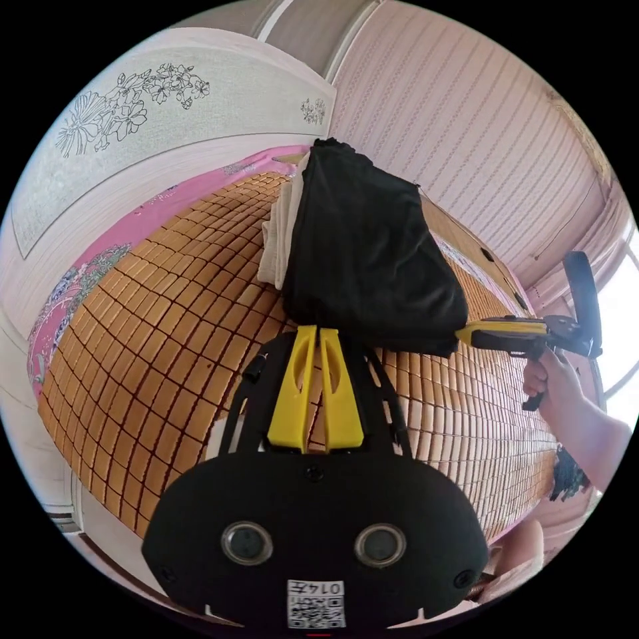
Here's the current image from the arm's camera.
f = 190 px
| the spot at pixel [288, 490] distance from lens | 1.6in |
| the spot at pixel [416, 478] distance from lens | 1.7in |
| the spot at pixel [378, 478] distance from lens | 1.7in |
| the spot at pixel [253, 484] distance from lens | 1.6in |
| the spot at pixel [383, 458] distance from lens | 1.9in |
| the spot at pixel [182, 468] distance from lens | 3.9in |
| lens-to-spot at pixel [270, 468] distance | 1.8in |
| real distance the spot at pixel [270, 468] to the spot at pixel [416, 478] | 1.8in |
